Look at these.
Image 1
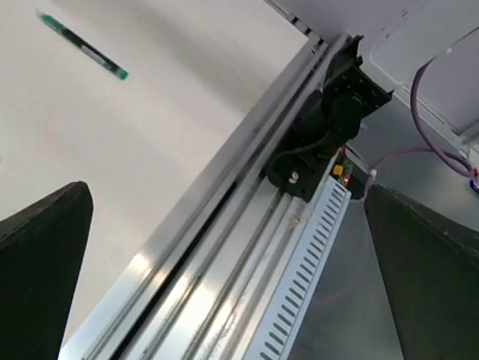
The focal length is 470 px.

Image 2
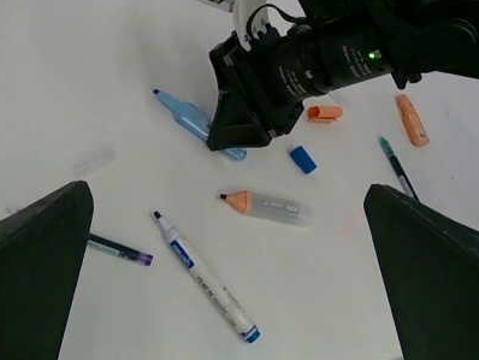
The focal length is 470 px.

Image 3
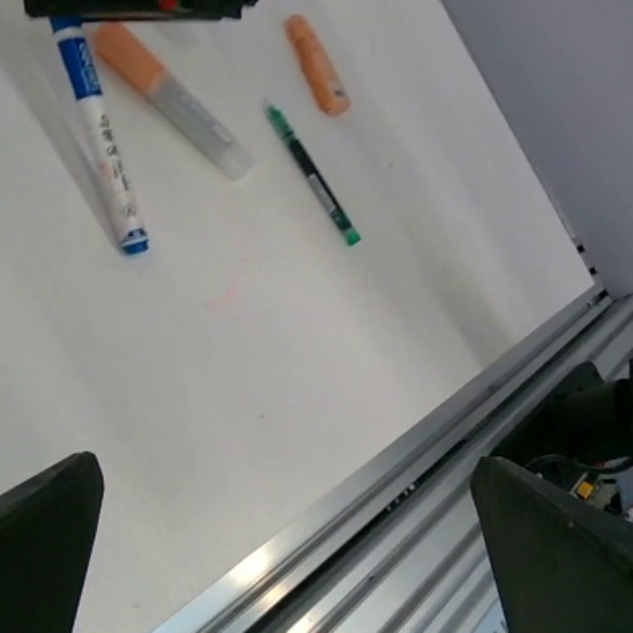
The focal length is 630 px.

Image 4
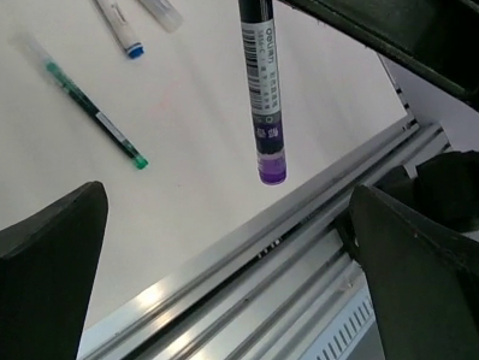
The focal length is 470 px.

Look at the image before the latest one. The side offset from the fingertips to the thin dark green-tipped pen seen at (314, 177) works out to 0.009 metres to the right.
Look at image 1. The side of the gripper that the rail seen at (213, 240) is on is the left.
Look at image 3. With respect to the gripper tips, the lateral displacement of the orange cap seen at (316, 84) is 0.010 metres to the right.
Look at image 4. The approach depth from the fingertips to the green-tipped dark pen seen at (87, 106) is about 0.179 metres.
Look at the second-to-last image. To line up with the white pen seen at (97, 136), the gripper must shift left.
